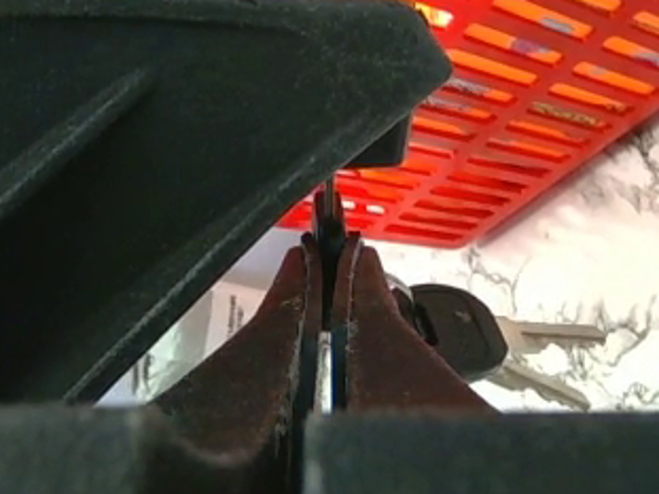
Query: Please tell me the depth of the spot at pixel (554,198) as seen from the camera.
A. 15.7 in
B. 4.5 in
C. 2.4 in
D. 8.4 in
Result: A
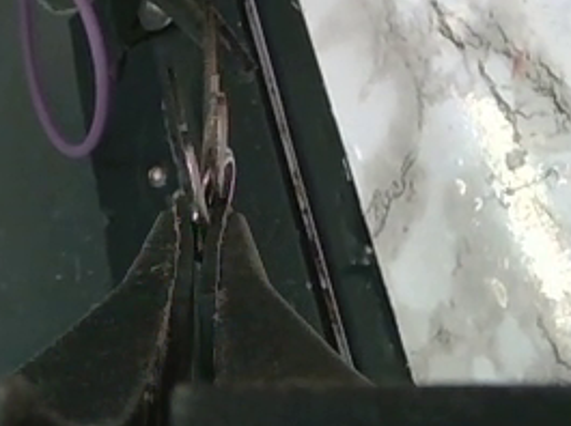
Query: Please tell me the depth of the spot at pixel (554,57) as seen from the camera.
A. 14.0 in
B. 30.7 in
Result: A
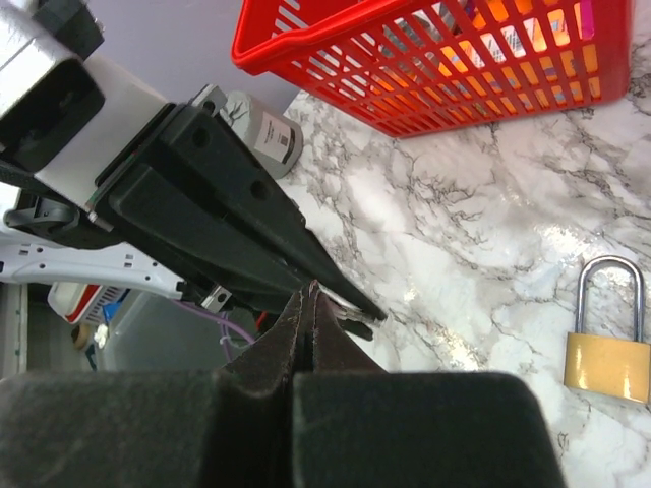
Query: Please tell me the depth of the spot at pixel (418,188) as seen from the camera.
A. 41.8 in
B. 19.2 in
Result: B
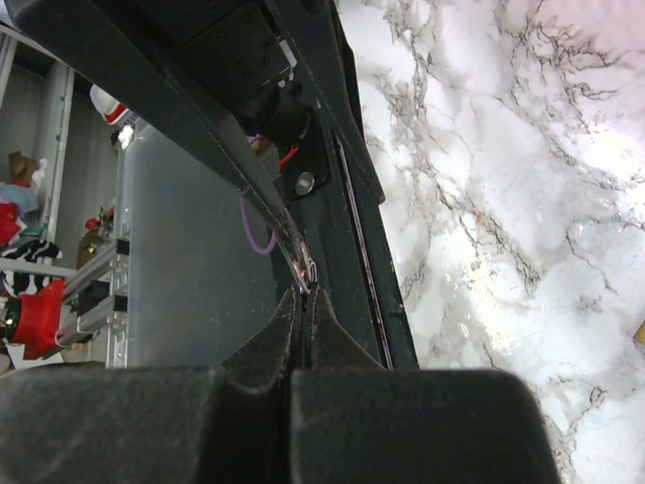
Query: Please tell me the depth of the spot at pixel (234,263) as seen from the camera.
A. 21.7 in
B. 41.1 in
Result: A
